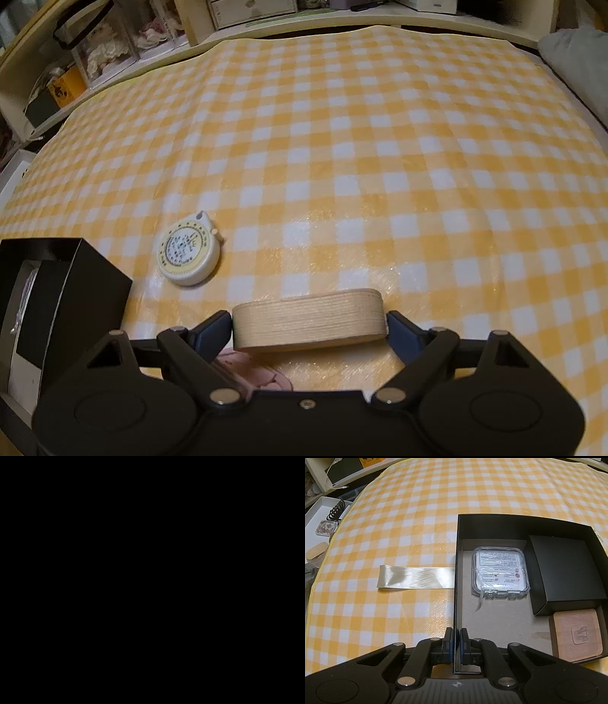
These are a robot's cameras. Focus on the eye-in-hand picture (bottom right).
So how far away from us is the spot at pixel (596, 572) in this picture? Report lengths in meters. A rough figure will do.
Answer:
Approximately 0.17 m.
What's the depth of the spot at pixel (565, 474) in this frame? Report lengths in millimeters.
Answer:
Maybe 347 mm.
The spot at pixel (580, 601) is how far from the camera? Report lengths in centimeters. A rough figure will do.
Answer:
16 cm.
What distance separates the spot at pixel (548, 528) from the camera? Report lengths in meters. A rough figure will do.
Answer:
I'd say 0.20 m.
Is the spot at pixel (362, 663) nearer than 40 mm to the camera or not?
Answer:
No.
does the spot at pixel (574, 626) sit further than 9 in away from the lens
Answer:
No.
